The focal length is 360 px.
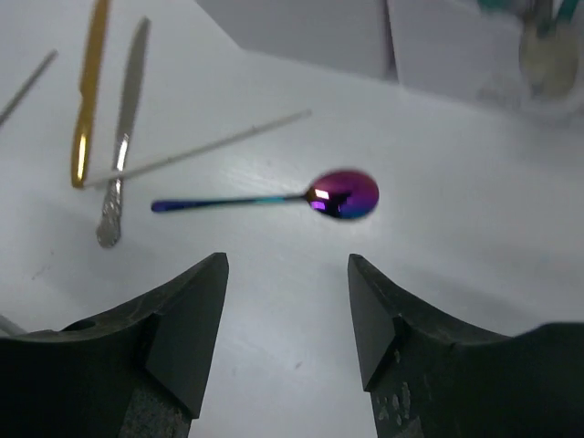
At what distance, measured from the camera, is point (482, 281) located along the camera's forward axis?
0.253 m

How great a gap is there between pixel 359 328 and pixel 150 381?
6.8cm

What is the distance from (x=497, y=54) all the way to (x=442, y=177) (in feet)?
0.323

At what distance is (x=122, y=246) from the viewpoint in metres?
0.344

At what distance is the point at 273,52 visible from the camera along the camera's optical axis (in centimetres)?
30.2

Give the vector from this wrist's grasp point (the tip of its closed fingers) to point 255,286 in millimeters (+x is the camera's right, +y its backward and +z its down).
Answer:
(-32, -153, 40)

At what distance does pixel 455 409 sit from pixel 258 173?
269 mm

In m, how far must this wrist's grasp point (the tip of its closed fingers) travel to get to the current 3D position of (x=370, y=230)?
0.142

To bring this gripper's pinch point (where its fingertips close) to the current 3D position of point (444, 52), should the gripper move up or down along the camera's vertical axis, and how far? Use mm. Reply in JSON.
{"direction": "up", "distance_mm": 112}

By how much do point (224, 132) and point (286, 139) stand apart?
0.195 feet

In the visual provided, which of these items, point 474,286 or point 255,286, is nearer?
point 474,286

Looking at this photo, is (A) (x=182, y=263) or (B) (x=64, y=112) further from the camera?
(B) (x=64, y=112)

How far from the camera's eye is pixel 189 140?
329 mm

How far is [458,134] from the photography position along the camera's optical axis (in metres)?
0.263

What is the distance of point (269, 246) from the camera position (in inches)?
11.83

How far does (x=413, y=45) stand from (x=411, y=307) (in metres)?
0.173

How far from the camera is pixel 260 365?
0.973 feet

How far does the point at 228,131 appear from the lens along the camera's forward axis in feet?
1.044

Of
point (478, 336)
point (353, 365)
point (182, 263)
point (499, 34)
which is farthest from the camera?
point (182, 263)

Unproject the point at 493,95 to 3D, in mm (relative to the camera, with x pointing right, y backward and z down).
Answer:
(127, -233, -79)

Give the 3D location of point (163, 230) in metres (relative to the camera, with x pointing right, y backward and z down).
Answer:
(-0.127, -0.332, 0.013)

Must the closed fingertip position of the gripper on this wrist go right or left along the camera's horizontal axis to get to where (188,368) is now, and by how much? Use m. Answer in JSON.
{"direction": "left", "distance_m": 0.026}

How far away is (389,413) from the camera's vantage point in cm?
8.2

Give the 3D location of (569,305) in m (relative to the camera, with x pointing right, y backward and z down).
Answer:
(0.180, -0.236, 0.059)

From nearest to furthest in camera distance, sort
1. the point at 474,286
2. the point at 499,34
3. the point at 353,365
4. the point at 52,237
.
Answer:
1. the point at 499,34
2. the point at 474,286
3. the point at 353,365
4. the point at 52,237

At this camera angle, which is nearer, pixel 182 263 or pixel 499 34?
pixel 499 34

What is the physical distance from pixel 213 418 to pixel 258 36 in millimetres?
320
